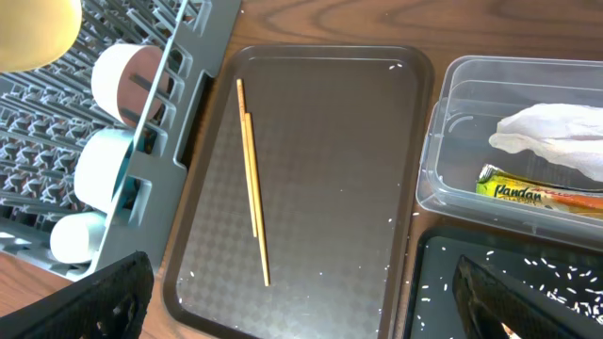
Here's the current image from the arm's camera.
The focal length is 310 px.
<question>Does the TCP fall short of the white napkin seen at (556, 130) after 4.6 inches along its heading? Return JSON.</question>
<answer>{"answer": true}</answer>
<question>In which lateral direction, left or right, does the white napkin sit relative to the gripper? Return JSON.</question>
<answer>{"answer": "right"}</answer>
